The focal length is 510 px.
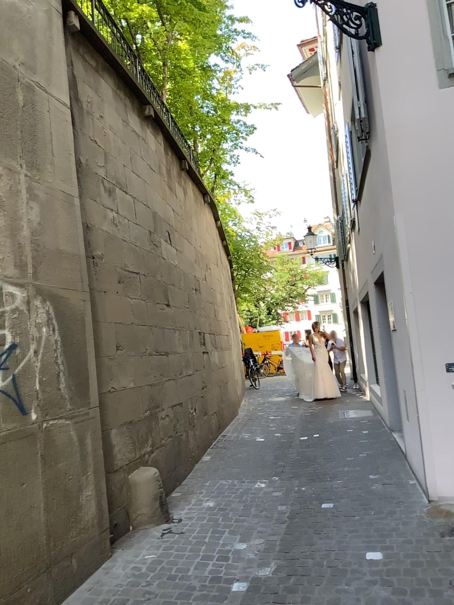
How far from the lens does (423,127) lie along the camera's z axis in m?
4.41

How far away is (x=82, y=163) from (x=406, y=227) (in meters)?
2.89

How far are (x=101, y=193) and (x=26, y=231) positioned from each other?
157 cm

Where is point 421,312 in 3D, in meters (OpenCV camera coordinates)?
(1.60, 0.09, 4.18)

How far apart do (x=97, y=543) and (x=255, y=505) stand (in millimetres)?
1535

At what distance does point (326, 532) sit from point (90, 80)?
4.60 m

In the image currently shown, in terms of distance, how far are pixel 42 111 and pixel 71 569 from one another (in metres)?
3.19

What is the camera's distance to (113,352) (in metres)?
4.45

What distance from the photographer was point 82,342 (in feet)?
12.5

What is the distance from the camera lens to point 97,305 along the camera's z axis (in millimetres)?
4250

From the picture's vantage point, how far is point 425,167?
4.38 m

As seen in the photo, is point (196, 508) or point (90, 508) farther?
point (196, 508)

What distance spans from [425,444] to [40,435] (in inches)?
114

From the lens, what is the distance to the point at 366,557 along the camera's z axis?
3379mm

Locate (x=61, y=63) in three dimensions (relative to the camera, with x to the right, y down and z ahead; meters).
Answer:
(-1.34, -1.91, 4.08)

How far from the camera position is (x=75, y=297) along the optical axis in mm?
3793

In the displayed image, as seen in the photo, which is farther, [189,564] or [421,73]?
[421,73]

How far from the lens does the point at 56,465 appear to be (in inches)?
129

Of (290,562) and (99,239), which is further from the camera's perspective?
(99,239)

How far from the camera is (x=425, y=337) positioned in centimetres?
411

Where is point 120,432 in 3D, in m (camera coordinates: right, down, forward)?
(-0.94, 1.15, 4.41)
